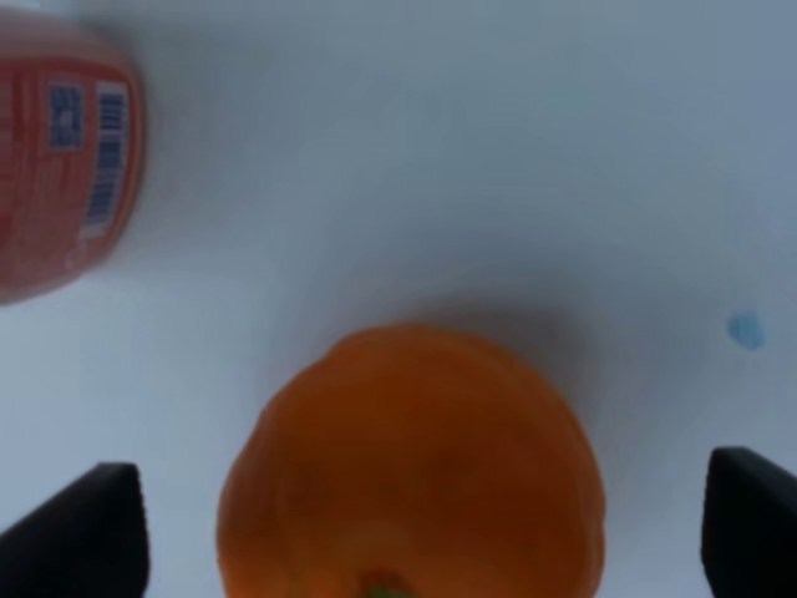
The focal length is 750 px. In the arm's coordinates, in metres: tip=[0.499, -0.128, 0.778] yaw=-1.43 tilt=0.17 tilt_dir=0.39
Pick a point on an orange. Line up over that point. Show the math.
Orange: at (411, 461)
Where the gripper would land: (425, 497)
Error right in the image ≈ -0.002 m
Error up in the image ≈ 0.005 m
Image right, in the arm's axes = (cos(yaw), sin(yaw)) = (cos(-1.43), sin(-1.43)) = (0.140, -0.990)
Image up, in the arm's axes = (-sin(yaw), cos(yaw)) = (0.990, 0.140)
Move = error right * image right + error up * image up = -0.002 * (0.140, -0.990) + 0.005 * (0.990, 0.140) = (0.005, 0.003) m
New position = tip + move = (0.499, -0.128) + (0.005, 0.003) = (0.504, -0.125) m
Distance to move = sqrt(0.005^2 + 0.003^2) = 0.006 m
Already lined up (within 0.02 m)? 0.006 < 0.02, so yes
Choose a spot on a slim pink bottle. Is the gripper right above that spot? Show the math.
Slim pink bottle: at (62, 150)
Where the gripper would land: (425, 497)
Error right in the image ≈ -0.062 m
Error up in the image ≈ 0.054 m
Image right, in the arm's axes = (cos(yaw), sin(yaw)) = (cos(-1.43), sin(-1.43)) = (0.140, -0.990)
Image up, in the arm's axes = (-sin(yaw), cos(yaw)) = (0.990, 0.140)
Move = error right * image right + error up * image up = -0.062 * (0.140, -0.990) + 0.054 * (0.990, 0.140) = (0.045, 0.069) m
New position = tip + move = (0.499, -0.128) + (0.045, 0.069) = (0.544, -0.059) m
Distance to move = sqrt(0.045^2 + 0.069^2) = 0.082 m
Lined up (within 0.02 m)? 0.082 >= 0.02, so no
